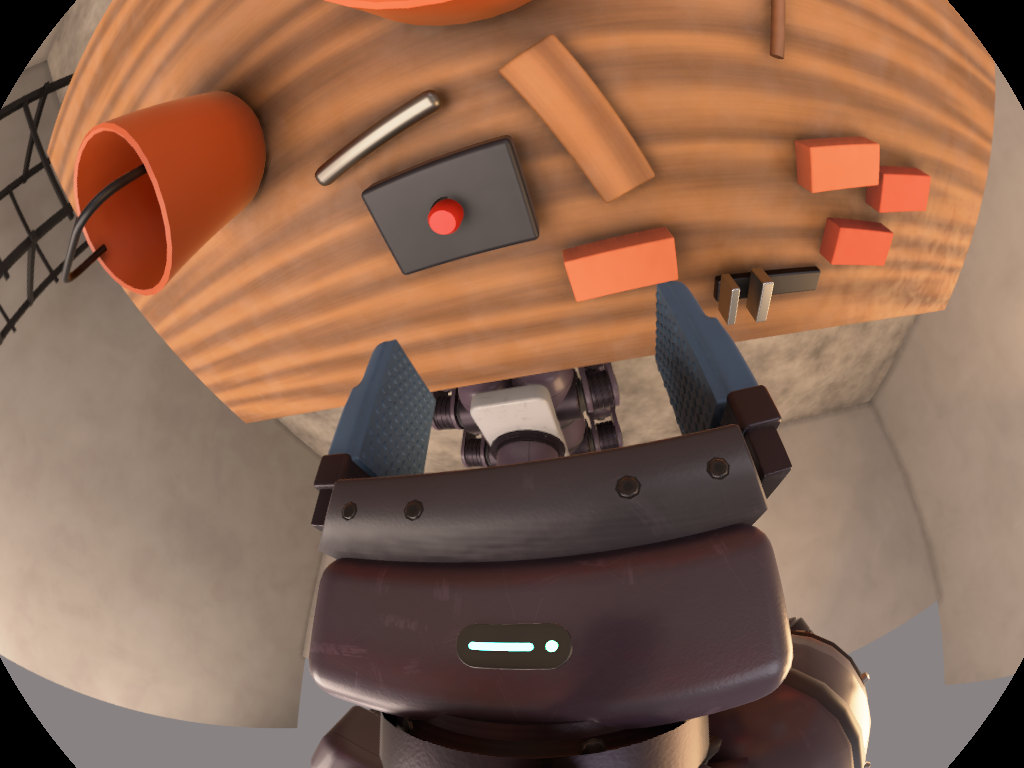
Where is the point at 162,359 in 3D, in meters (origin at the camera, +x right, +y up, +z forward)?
(-1.866, 0.131, 1.199)

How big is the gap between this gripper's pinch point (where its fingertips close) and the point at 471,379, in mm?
319

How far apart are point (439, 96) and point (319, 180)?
12.4cm

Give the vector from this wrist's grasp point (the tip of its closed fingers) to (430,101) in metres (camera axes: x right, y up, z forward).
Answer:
(-0.066, 0.191, 0.060)

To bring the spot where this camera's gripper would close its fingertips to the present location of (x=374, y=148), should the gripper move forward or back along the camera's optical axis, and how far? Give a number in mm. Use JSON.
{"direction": "forward", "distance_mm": 88}

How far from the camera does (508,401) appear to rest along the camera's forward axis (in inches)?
30.20

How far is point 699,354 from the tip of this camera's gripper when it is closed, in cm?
6.4

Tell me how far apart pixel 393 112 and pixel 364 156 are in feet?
0.148

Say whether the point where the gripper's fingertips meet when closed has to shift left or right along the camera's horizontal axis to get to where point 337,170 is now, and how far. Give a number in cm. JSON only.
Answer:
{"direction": "left", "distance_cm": 15.2}

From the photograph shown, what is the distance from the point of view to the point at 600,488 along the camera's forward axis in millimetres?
61

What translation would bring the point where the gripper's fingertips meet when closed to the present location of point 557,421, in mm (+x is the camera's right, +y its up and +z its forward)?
(104, -105, 719)

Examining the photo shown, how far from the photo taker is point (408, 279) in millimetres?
334

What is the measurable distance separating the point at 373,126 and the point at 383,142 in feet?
0.054

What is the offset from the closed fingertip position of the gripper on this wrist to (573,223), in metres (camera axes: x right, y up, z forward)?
(0.047, 0.128, 0.152)

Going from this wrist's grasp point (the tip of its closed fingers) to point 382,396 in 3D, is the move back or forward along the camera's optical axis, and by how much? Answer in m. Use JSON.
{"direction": "back", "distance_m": 0.020}

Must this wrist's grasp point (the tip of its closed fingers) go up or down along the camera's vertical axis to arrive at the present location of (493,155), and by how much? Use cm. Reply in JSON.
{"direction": "up", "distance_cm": 15.3}

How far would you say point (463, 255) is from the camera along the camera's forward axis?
0.283 m

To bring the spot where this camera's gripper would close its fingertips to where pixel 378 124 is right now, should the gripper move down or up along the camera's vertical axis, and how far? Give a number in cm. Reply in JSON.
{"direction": "up", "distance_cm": 18.4}

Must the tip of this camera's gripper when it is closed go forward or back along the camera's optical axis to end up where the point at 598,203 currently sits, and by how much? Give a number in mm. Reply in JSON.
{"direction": "forward", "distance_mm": 136}

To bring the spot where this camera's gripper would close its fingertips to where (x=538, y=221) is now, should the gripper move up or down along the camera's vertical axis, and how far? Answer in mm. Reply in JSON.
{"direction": "up", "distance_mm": 129}
